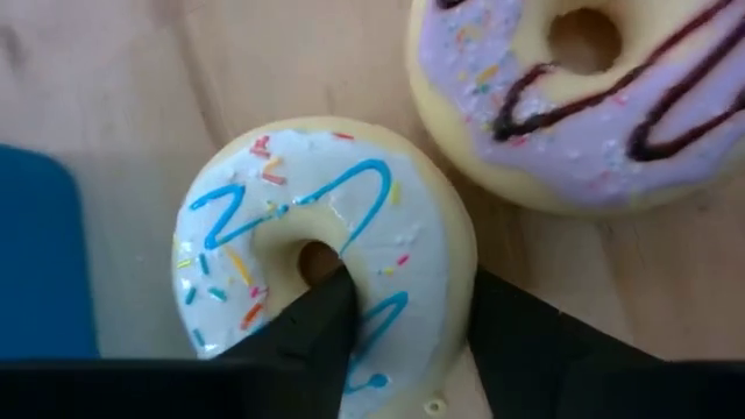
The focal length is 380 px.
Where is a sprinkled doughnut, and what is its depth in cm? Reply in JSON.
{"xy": [321, 179], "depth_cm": 8.2}
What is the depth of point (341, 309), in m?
0.079
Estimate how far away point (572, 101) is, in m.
0.072
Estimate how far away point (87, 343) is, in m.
0.132
